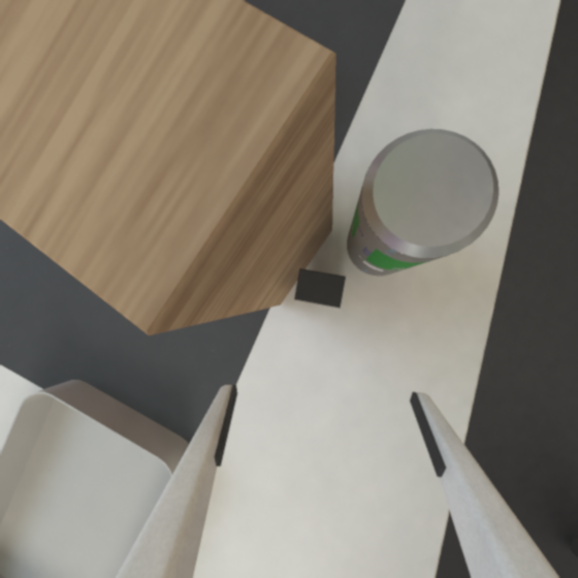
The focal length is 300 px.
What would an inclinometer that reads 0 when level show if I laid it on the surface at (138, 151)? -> about 0°
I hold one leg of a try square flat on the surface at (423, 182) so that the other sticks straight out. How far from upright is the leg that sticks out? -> about 0°
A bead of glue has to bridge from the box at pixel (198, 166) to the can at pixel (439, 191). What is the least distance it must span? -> about 14 mm
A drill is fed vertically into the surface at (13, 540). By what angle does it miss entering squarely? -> about 0°
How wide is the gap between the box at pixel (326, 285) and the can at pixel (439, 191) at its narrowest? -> about 17 mm
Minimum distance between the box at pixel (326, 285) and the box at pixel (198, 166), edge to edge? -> about 7 mm
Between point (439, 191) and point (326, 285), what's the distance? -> about 74 mm
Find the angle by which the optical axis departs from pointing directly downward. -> about 8°
